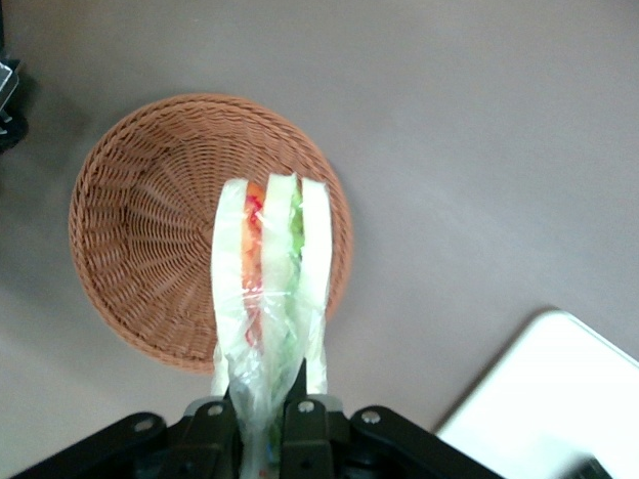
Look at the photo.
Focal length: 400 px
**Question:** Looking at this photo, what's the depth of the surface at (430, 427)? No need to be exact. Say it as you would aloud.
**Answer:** fifty centimetres

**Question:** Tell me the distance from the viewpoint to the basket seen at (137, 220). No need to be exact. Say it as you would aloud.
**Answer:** forty-five centimetres

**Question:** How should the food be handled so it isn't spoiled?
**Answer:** Grip it gently so the soft bread and filling aren't squashed.

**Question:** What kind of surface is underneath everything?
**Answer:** A plain grey surface

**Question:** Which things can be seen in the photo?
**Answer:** Wrapped sandwich, round wicker basket, white rounded-corner object, black gripper, dark object at the left edge

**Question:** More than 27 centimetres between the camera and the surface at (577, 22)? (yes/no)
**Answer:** yes

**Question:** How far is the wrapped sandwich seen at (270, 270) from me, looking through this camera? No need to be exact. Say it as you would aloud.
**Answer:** fifteen centimetres

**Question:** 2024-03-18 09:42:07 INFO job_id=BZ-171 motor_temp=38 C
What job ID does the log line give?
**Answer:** BZ-171

